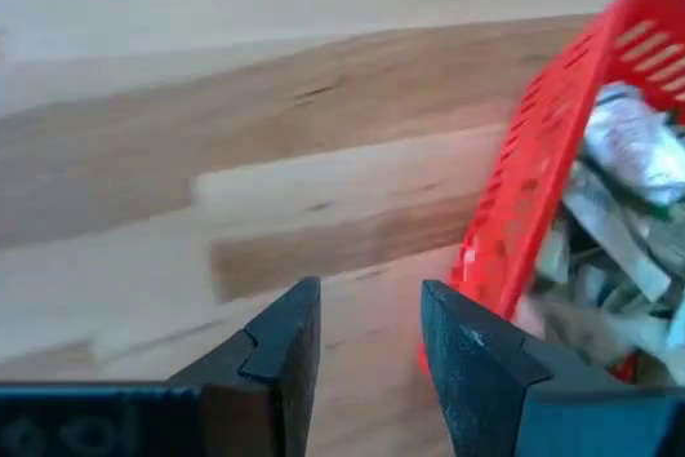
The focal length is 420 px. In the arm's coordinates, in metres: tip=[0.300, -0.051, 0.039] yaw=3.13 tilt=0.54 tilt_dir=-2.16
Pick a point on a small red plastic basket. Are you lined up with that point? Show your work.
Small red plastic basket: at (663, 44)
Spot straight below the gripper: (330, 293)
Gap right in the picture ≈ 0.101 m
Gap up in the picture ≈ 0.083 m
Picture right, in the arm's axes = (cos(yaw), sin(yaw)) = (cos(3.13), sin(3.13)) = (-1.000, 0.012)
Picture up, in the arm's axes = (-sin(yaw), cos(yaw)) = (-0.012, -1.000)
Move = gap right × picture right + gap up × picture up = 0.101 × (-1.000, 0.012) + 0.083 × (-0.012, -1.000) = (-0.102, -0.082) m
New position = tip + move = (0.300, -0.051) + (-0.102, -0.082) = (0.198, -0.133) m
Length of the move = √((-0.102)² + (-0.082)²) = 0.131 m
Lined up (within 0.02 m)? 0.131 ≥ 0.02, so no
